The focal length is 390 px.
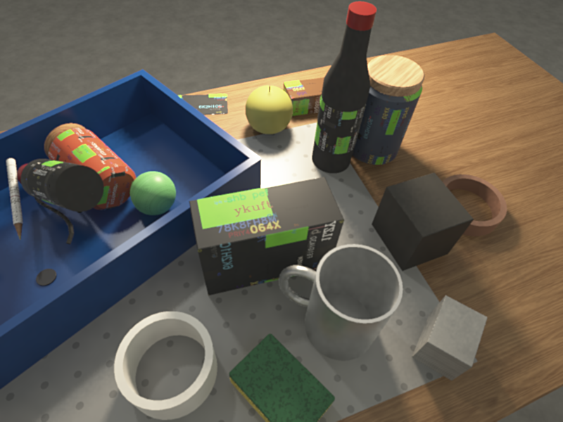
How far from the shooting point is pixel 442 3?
89.40 inches

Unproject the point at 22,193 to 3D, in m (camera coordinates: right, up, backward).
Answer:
(-0.353, 0.025, -0.537)

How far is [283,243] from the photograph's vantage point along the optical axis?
0.415 meters

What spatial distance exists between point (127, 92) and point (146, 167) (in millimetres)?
122

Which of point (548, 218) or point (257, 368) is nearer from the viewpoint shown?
point (257, 368)

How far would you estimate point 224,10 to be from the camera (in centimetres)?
210.3

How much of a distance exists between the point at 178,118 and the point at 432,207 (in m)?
0.377

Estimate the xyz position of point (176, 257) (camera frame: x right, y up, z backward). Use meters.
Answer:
(-0.131, -0.057, -0.489)

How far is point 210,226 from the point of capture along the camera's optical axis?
398 millimetres

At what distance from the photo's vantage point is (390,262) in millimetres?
377

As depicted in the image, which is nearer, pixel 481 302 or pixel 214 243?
pixel 214 243

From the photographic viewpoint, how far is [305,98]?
0.645 meters

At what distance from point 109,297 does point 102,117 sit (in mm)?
290

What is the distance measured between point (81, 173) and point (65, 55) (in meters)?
1.728

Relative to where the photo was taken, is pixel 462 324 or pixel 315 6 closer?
pixel 462 324

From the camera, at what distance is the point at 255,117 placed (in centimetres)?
59.2

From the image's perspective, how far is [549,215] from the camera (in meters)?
0.564

